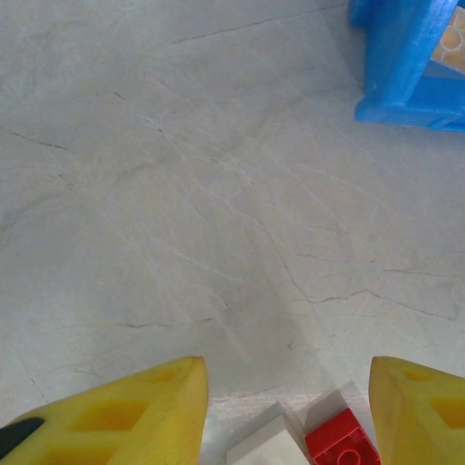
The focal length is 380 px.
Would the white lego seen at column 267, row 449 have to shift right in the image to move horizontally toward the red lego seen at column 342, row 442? yes
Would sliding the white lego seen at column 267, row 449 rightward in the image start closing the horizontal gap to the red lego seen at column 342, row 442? yes
